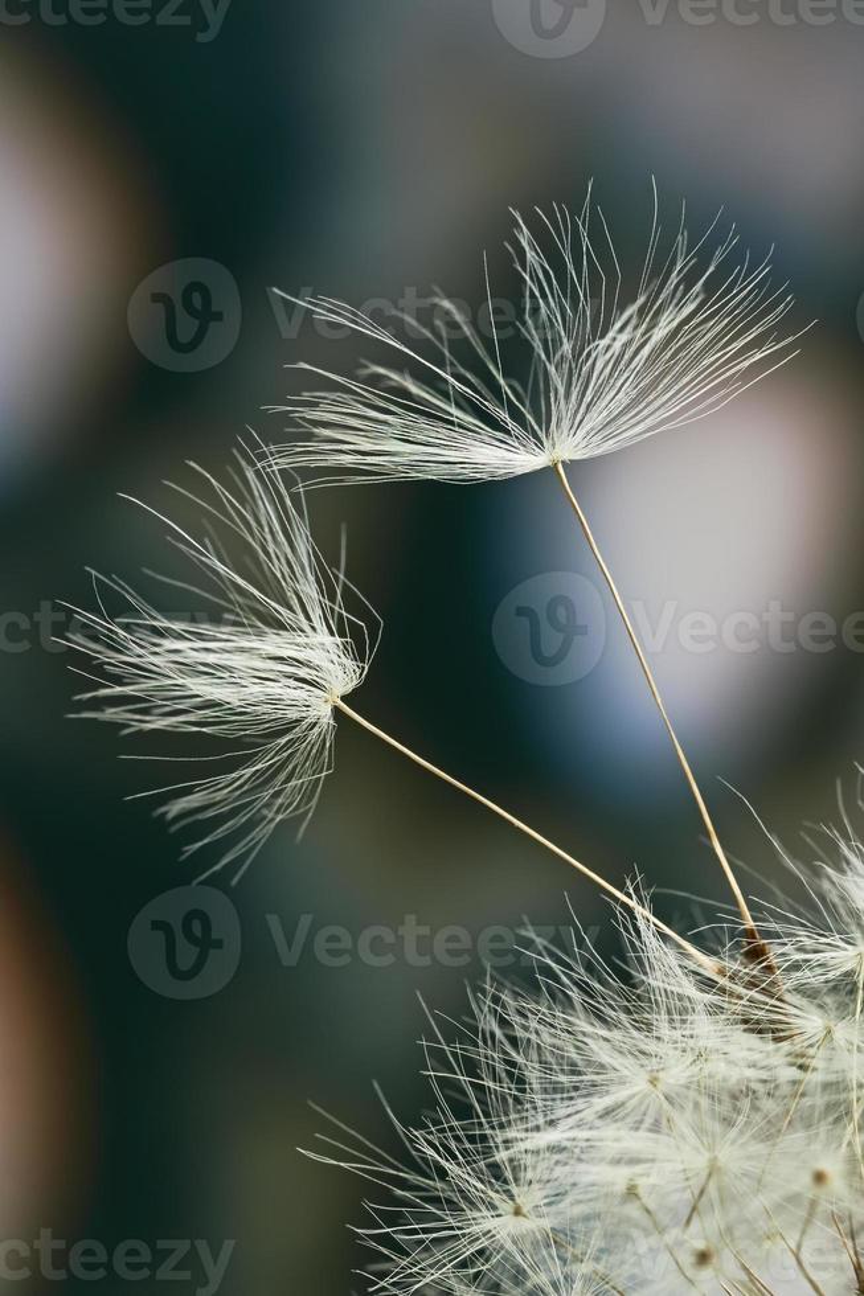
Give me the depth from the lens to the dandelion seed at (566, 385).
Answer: 3.3 cm, roughly.
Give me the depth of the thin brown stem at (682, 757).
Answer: 2.8 cm, roughly.
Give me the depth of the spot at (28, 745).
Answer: 3.9 cm, roughly.
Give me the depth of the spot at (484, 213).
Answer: 3.9 cm, roughly.
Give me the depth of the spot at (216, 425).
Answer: 3.9 cm, roughly.
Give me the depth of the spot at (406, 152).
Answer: 3.9 cm, roughly.
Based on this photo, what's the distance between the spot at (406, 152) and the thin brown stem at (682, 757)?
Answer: I'd say 1.8 cm.
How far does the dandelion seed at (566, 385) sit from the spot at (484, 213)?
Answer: The distance is about 0.8 cm.
